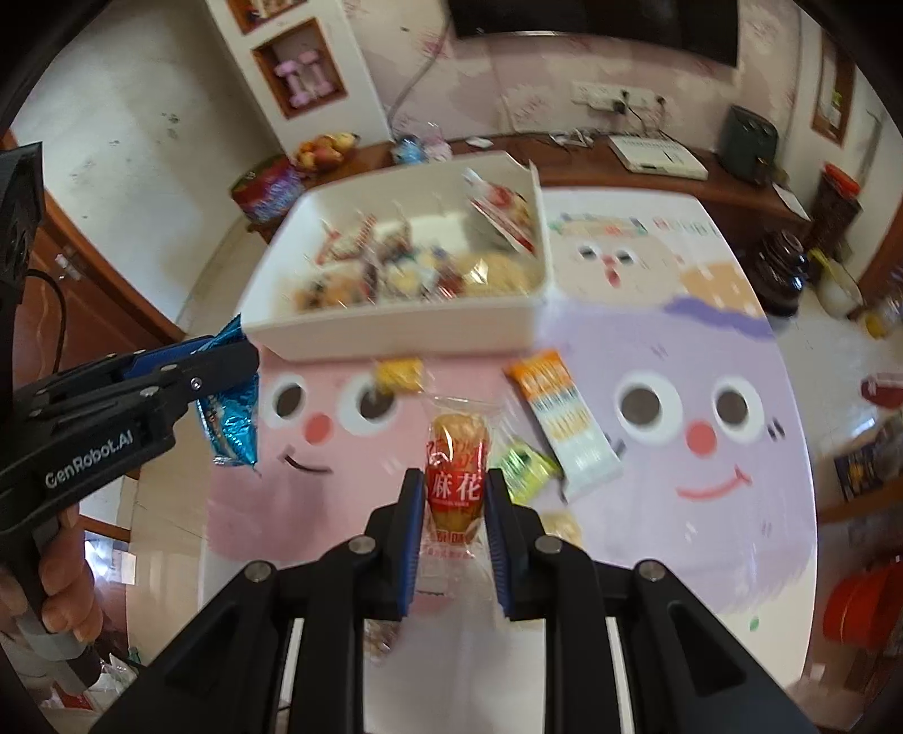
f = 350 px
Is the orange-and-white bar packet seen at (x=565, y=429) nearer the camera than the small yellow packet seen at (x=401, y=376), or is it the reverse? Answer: The orange-and-white bar packet
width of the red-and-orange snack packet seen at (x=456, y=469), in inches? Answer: ~0.8 inches
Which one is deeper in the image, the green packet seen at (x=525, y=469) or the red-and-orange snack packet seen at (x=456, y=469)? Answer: The green packet
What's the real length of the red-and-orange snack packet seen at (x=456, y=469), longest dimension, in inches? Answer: ~1.8 inches
